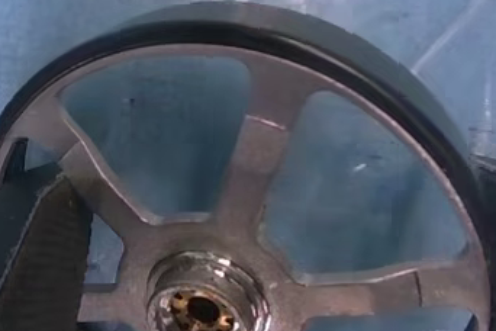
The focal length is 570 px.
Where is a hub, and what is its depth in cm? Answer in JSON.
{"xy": [208, 308], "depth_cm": 9.0}
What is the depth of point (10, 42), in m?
0.109
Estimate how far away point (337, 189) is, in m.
0.113
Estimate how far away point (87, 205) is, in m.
0.090
